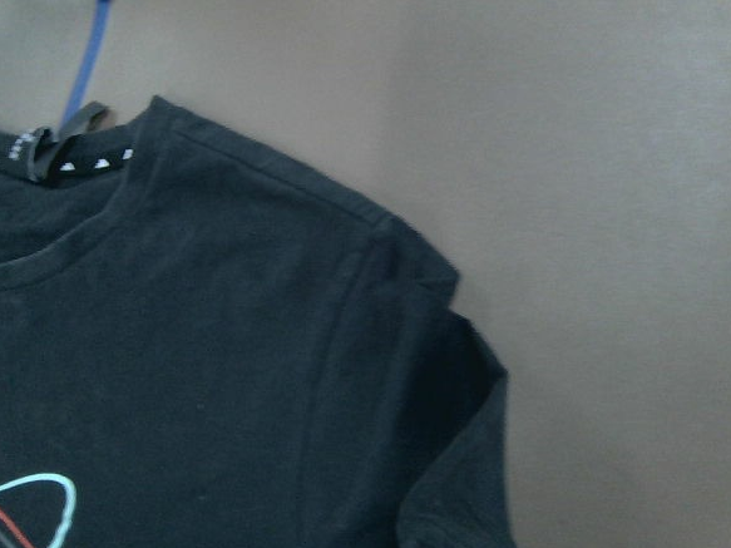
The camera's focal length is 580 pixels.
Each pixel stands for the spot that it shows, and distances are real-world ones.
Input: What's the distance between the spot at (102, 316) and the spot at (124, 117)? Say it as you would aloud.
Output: twelve centimetres
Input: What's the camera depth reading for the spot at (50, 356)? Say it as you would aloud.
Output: thirty centimetres
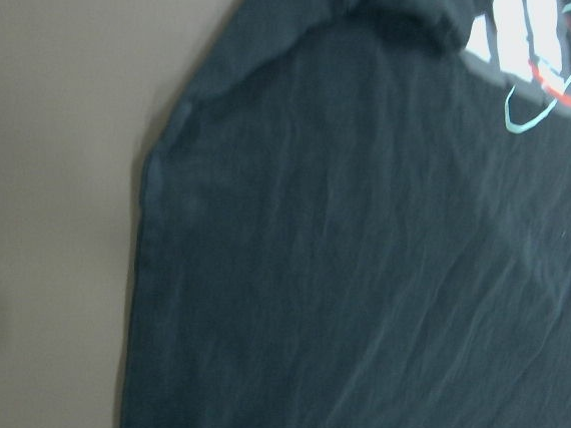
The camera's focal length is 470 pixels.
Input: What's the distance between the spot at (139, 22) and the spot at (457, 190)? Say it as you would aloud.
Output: twenty-two centimetres
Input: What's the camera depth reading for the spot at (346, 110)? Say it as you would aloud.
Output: twenty-six centimetres
